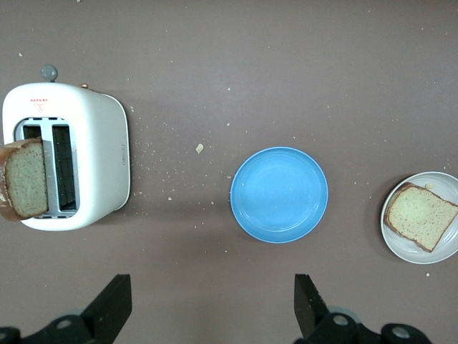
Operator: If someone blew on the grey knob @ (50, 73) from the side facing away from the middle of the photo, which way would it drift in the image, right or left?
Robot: right
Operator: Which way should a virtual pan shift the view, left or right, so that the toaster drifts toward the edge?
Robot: right
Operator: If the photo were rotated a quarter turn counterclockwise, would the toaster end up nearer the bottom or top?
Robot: bottom
